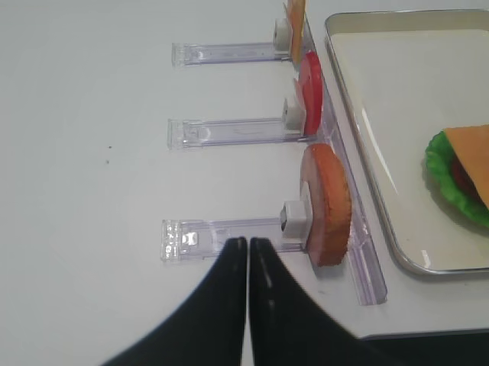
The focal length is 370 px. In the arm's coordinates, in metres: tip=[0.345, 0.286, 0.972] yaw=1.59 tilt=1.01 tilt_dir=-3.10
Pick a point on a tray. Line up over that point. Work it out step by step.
Tray: pixel (411, 69)
Where the gripper would land: (254, 363)
Offset right in the picture ≈ 0.203 m
Offset up in the picture ≈ 0.327 m
Picture right, in the arm's axes = (cos(yaw), sin(yaw)) = (cos(1.59), sin(1.59)) = (-0.019, 1.000)
Picture up, in the arm's axes = (-sin(yaw), cos(yaw)) = (-1.000, -0.019)
Move = offset right · picture right + offset up · picture up = 0.203 · (-0.019, 1.000) + 0.327 · (-1.000, -0.019) = (-0.331, 0.197) m
New position = tip + move = (0.345, 0.286) + (-0.331, 0.197) = (0.014, 0.483) m
Distance to move = √((-0.331)² + 0.197²) = 0.385 m
Lined up before the move (within 0.02 m)? 0.385 ≥ 0.02, so no
